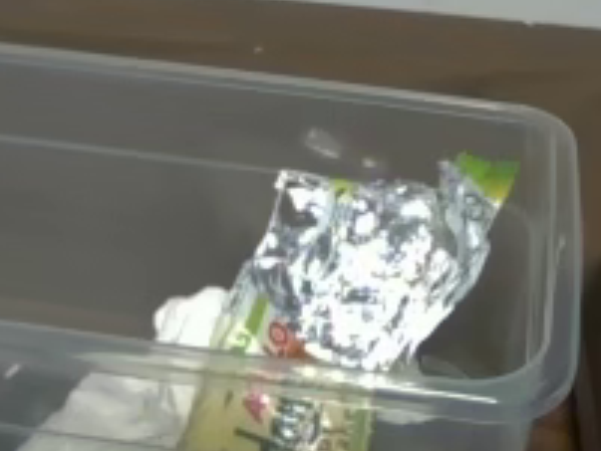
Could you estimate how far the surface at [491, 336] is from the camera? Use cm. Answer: 29.6
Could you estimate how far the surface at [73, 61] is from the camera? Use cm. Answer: 32.8
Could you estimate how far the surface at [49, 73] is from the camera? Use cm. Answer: 33.1
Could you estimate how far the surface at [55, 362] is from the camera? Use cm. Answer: 21.8
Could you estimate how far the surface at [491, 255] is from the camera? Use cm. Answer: 28.3
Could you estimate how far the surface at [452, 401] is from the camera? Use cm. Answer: 20.0
